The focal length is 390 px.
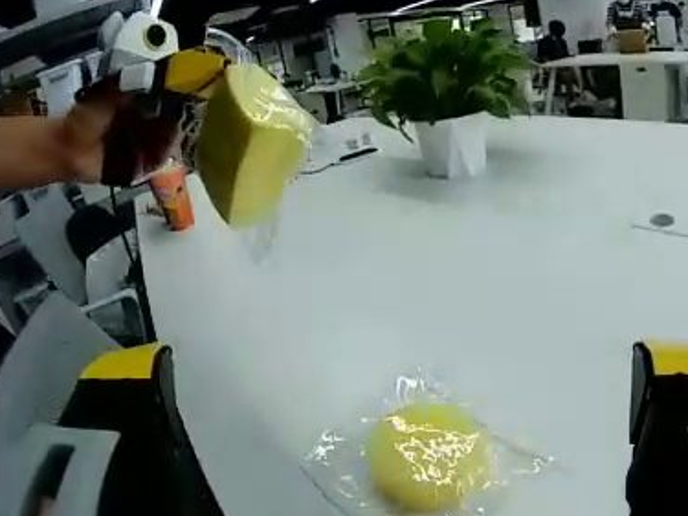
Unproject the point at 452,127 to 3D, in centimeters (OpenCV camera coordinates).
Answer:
(20.6, -24.8, 68.8)

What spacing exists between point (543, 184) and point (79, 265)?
57.77 inches

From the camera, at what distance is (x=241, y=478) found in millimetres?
285

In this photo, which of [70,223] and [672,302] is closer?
[672,302]

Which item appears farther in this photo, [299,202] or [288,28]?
[288,28]

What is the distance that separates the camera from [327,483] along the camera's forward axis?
0.876ft

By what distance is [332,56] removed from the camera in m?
5.34

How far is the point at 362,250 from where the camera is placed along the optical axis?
59.5cm

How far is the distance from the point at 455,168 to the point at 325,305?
1.425 ft

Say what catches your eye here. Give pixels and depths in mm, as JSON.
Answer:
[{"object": "yellow silicone block", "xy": [250, 142], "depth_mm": 204}, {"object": "round yellow silicone sample", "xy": [424, 454], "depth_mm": 227}]

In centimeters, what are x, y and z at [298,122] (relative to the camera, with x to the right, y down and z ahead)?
(-2.7, -7.5, 20.8)

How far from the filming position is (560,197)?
557 millimetres

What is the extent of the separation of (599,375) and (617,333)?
0.06 metres

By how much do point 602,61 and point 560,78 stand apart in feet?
3.37

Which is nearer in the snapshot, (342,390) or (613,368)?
(613,368)

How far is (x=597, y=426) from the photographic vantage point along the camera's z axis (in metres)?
0.23

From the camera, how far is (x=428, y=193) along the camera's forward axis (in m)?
0.72

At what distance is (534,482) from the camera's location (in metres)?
0.21
